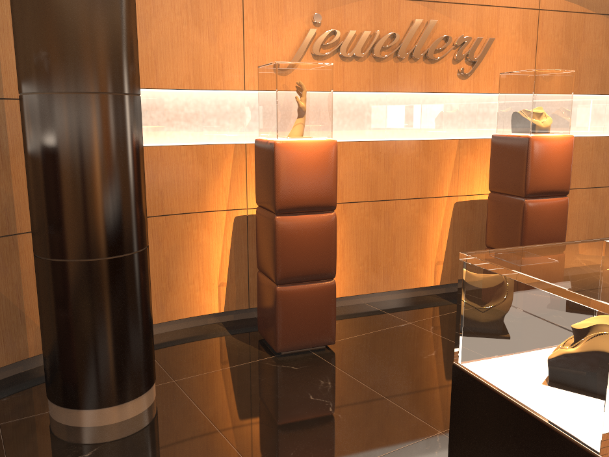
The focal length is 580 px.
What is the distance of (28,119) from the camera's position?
9.38ft

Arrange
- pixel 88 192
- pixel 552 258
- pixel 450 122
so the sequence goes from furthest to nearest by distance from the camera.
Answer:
pixel 450 122, pixel 88 192, pixel 552 258

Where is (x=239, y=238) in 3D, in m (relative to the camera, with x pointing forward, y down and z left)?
(4.60, 0.08, 0.52)

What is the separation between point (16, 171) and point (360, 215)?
8.82ft

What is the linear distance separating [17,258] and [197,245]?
1.30 metres

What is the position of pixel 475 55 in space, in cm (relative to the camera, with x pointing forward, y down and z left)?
(511, -152, -151)

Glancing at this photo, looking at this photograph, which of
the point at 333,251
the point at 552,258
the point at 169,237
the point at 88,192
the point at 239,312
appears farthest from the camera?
the point at 239,312

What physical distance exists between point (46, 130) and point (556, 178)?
12.3ft

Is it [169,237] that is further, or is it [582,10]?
[582,10]

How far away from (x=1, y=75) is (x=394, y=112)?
2.99m

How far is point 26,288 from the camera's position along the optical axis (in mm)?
3685

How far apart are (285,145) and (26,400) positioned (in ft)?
7.27

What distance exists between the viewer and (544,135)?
15.0 ft

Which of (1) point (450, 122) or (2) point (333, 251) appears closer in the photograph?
(2) point (333, 251)

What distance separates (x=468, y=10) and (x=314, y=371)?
132 inches

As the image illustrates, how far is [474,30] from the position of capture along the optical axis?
5.06m

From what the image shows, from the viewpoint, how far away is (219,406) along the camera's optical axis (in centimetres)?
334

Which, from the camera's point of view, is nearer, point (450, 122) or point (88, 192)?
point (88, 192)

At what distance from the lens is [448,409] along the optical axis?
131 inches

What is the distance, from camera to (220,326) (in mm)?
4619

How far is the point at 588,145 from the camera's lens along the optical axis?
227 inches

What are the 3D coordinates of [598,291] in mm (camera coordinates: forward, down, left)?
(1436, 156, -725)

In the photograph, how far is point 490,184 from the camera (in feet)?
16.2
